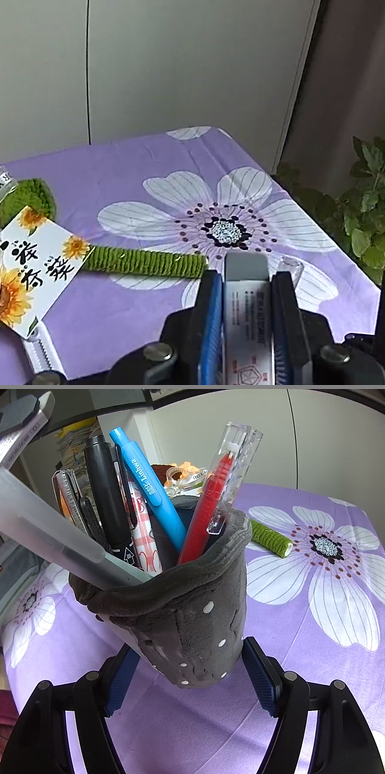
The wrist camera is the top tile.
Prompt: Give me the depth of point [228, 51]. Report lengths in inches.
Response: Point [228, 51] sits about 29.4 in away.

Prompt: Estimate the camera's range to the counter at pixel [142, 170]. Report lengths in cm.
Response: Approximately 47.4 cm.

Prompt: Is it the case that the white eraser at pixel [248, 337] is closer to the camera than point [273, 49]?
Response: Yes

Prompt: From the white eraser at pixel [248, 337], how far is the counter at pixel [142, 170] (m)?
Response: Roughly 0.379 m.

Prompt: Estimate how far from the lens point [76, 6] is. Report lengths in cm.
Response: Maybe 55.1 cm.

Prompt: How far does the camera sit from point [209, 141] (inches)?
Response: It's about 21.4 in away.

